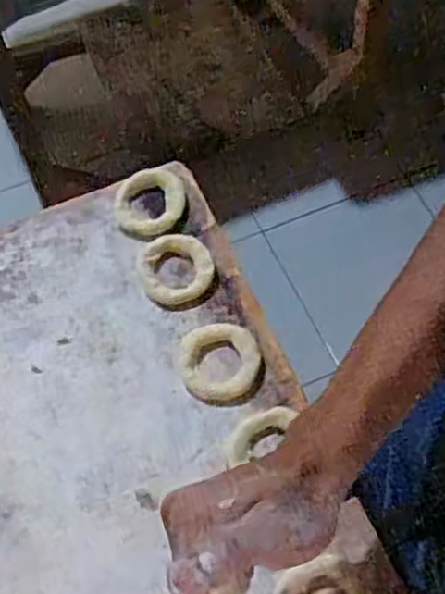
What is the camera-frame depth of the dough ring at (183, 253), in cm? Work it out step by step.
Edge pixels: (140, 272), (216, 272)
Real size parallel to the image plane ≈ 6.1 cm
Size in pixels = 216 − 140 = 76 px
Focal length ≈ 700 px
Distance = focal length × real size ÷ size in pixels = 700 × 6.1 ÷ 76 = 56.2 cm
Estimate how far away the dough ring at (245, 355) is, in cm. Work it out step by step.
Edge pixels: (180, 363), (263, 363)
Real size parallel to the image plane ≈ 6.2 cm
Size in pixels = 263 − 180 = 83 px
Distance = focal length × real size ÷ size in pixels = 700 × 6.2 ÷ 83 = 52.3 cm
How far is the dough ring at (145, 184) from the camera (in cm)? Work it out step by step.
Edge pixels: (151, 168), (151, 239)
Real size parallel to the image plane ≈ 6.1 cm
Size in pixels = 239 − 168 = 71 px
Distance = focal length × real size ÷ size in pixels = 700 × 6.1 ÷ 71 = 60.1 cm
